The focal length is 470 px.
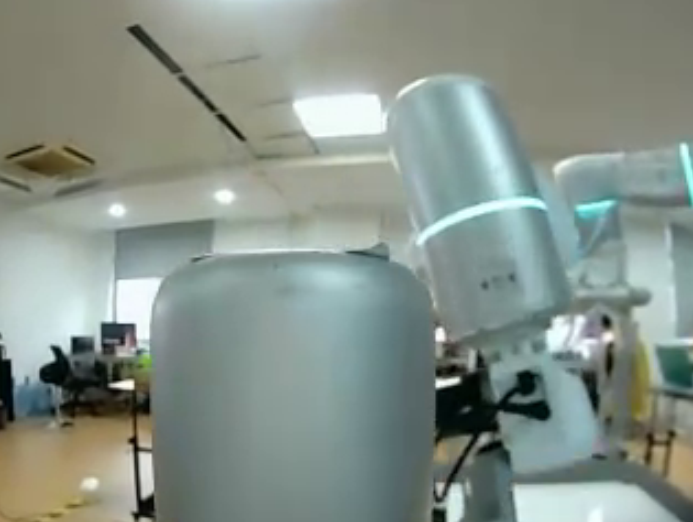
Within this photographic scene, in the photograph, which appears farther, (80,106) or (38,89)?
(80,106)

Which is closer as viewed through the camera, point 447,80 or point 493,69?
point 447,80

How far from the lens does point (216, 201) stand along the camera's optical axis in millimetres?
5058

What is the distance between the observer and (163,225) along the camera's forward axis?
5.475 meters

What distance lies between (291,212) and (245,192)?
0.743 metres

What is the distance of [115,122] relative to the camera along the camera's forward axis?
10.408 feet

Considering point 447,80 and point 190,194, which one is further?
point 190,194

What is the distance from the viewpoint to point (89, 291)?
5.311 m

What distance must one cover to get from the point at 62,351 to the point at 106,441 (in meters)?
1.753

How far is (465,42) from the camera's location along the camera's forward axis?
246.2 centimetres

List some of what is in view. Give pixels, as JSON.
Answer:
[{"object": "probe", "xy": [293, 446]}]

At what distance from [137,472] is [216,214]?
12.465ft

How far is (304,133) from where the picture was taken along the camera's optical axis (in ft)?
12.254

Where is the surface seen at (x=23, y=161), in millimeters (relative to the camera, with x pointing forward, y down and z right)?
(3507, -1041, -2931)

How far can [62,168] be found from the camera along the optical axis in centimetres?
386.0

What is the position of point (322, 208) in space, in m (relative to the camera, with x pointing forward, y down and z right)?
(5.381, -0.614, -0.273)

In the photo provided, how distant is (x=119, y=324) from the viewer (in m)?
5.180

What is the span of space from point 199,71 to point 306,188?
2.206 meters
